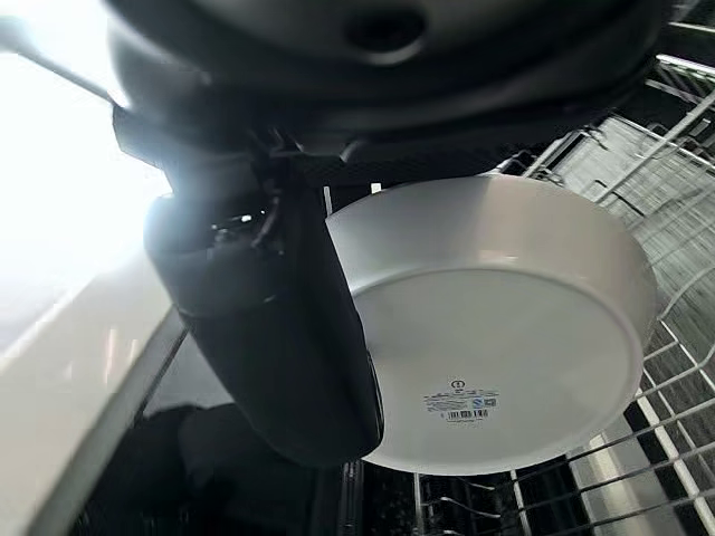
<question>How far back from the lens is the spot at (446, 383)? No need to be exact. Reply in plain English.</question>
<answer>13 centimetres or so.</answer>
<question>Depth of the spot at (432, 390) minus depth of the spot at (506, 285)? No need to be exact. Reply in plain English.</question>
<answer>My estimate is 4 centimetres.</answer>
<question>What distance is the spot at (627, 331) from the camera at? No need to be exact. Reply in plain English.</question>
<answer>About 10 centimetres.</answer>
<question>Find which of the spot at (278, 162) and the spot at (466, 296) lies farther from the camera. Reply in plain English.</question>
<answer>The spot at (466, 296) is farther.</answer>
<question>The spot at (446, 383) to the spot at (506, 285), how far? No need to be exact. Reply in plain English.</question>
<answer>Looks like 5 centimetres.</answer>
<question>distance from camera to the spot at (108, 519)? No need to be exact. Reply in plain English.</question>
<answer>I'd say 14 centimetres.</answer>
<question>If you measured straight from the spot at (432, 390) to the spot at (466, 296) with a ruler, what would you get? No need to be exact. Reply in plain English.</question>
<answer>I get 5 centimetres.</answer>
